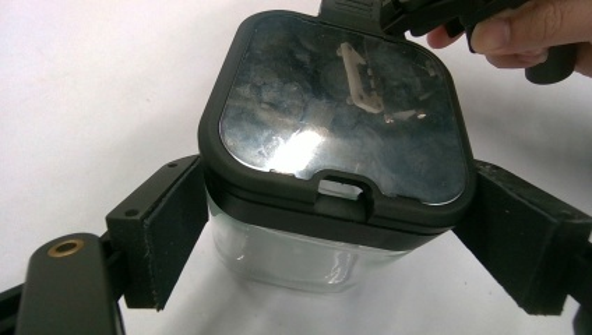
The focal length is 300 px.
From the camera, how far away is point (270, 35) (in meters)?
0.10

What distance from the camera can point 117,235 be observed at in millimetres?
64

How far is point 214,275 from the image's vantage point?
0.451 ft

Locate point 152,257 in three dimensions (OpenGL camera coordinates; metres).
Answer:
(-0.032, -0.020, -0.067)

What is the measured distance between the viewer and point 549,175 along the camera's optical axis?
0.694 feet

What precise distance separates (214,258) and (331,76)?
99mm

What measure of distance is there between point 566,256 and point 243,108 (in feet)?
0.27

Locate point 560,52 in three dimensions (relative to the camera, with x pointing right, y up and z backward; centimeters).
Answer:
(14.7, 6.4, -16.7)

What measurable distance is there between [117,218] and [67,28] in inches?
8.52

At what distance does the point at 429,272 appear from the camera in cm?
15.7

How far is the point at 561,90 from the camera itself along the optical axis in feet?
0.90

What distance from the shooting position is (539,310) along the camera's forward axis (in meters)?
0.07

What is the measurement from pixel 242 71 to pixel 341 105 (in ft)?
0.10

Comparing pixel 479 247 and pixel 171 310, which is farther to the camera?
pixel 171 310

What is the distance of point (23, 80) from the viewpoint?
0.18 metres

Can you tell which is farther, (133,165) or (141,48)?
(141,48)

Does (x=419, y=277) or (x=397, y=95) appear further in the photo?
(x=419, y=277)

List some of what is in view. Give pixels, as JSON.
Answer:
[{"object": "clear container", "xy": [292, 263]}]
